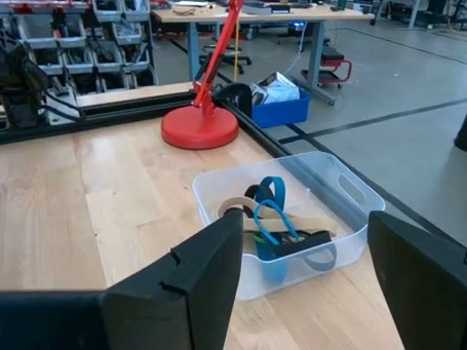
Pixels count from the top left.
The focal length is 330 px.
distance from camera to the bin at [353, 200]	0.430 metres
hand lateral shift for the bin at [353, 200]	Right: 0.094 metres
